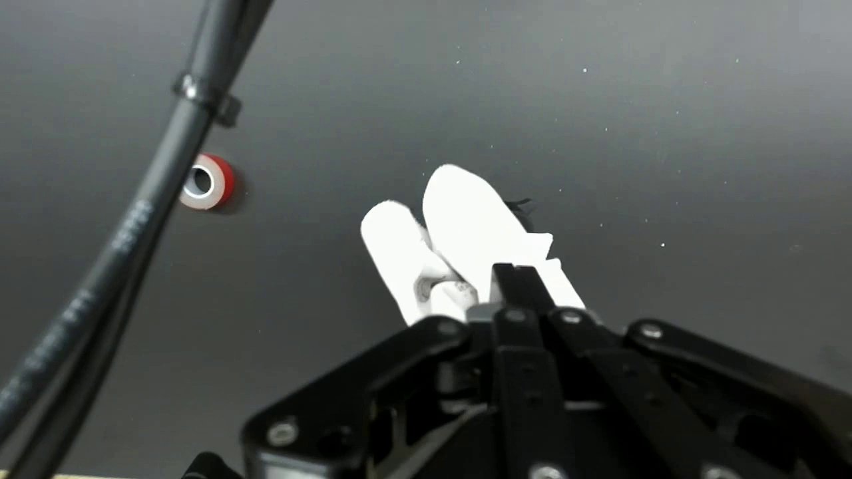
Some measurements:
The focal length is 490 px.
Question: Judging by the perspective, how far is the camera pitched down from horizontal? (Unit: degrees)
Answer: 78

